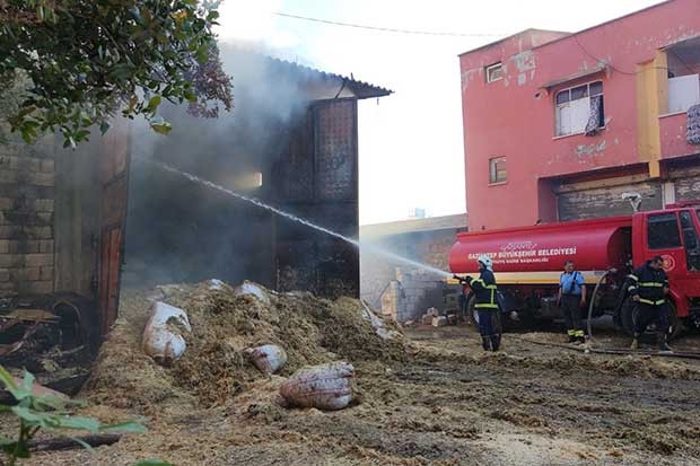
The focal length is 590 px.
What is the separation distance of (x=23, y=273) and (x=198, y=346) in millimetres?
4316

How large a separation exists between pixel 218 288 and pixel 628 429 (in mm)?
5385

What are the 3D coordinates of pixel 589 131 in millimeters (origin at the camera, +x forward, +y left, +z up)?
(16609, -6807, 2883)

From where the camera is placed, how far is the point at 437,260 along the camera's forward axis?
2162 centimetres

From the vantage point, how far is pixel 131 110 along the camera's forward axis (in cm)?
306

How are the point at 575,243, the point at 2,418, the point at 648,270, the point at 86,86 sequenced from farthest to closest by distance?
the point at 575,243 → the point at 648,270 → the point at 2,418 → the point at 86,86

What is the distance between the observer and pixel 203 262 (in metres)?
9.66

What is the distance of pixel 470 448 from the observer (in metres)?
4.00

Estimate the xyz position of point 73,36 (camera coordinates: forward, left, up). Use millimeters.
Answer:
(2869, 1353, 963)

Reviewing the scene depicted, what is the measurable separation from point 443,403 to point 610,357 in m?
4.10

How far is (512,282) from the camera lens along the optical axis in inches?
495

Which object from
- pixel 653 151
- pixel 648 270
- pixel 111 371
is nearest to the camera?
pixel 111 371

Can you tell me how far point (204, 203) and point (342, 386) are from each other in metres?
5.89

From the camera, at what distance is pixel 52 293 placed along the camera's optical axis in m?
8.91

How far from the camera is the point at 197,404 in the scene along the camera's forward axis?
18.7 feet

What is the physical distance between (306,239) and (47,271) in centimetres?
420

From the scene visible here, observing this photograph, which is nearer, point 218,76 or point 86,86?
point 86,86

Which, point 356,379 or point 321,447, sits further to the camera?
point 356,379

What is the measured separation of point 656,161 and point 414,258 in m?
9.51

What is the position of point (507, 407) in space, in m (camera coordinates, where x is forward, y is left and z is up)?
(5.28, -1.42, -1.58)

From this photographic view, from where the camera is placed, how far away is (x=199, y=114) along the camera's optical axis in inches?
352

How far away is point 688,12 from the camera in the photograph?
1467cm
